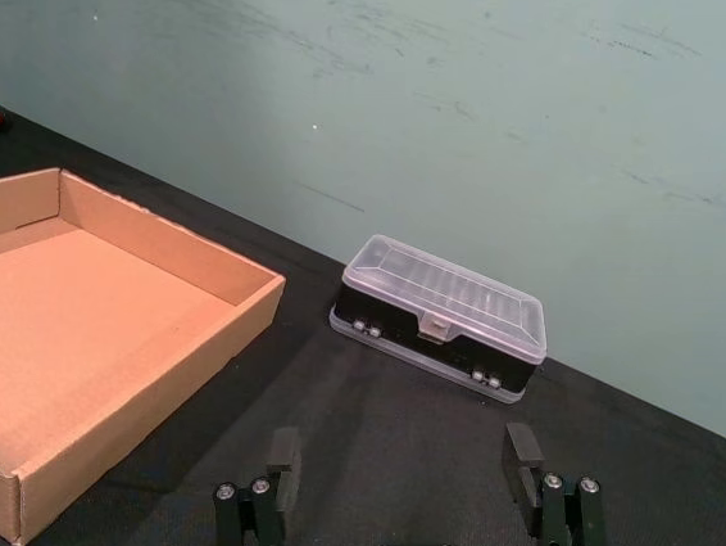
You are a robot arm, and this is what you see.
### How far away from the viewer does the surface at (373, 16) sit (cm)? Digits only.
64.6

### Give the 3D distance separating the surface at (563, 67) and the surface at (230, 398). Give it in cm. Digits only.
53.9

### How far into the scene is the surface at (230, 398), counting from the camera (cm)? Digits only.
29.4

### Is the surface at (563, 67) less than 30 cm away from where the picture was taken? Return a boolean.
False

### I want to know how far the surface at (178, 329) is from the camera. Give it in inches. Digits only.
12.9

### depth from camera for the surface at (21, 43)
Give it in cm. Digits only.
85.2

